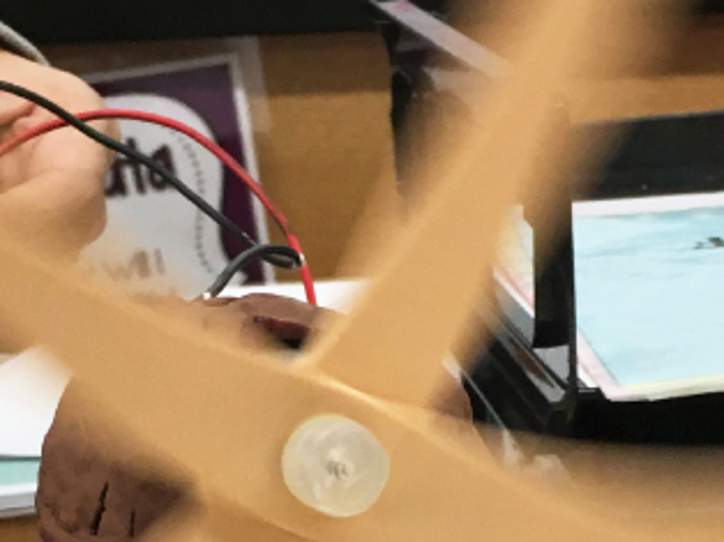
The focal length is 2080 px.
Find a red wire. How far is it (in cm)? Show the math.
Position in the image: (192, 137)
Endpoints: (26, 128), (303, 247)
Apparent span = sqrt((303 - 26)^2 + (247 - 128)^2) = 301 px
Physical span ≈ 6.6 cm
Distance from the camera = focal length * physical span / apparent span = 2080 * 6.6 / 301 = 45.6 cm
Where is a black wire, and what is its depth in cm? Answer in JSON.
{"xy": [74, 125], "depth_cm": 46.0}
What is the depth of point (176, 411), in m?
0.39
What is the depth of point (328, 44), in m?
0.86
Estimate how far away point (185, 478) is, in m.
0.40
